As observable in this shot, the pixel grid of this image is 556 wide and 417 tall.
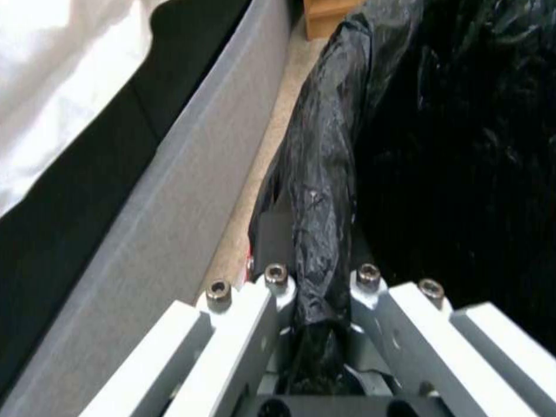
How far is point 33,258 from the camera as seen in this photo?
0.901 feet

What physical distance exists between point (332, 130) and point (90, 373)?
357 mm

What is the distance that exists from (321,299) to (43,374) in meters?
0.326

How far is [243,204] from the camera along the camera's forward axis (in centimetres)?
61.0

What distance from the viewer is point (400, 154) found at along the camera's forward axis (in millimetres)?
180

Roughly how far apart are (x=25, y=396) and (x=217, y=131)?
37.5cm

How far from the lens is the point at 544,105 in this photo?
0.154 m

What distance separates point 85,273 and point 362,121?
336 millimetres

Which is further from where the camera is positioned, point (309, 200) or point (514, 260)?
point (514, 260)

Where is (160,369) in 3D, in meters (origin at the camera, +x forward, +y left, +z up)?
(0.067, 0.028, -0.028)

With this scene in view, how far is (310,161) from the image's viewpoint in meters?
0.104

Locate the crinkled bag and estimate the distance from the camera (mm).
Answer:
[321,190], 99 mm

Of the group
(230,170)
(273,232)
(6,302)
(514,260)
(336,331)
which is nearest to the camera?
(336,331)

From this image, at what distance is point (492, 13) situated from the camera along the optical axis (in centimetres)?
14.9

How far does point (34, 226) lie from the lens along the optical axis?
273 millimetres

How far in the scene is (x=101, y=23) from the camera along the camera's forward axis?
0.263 meters

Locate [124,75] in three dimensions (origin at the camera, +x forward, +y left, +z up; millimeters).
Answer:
(293, 158, 102)

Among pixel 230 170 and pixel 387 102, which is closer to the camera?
pixel 387 102
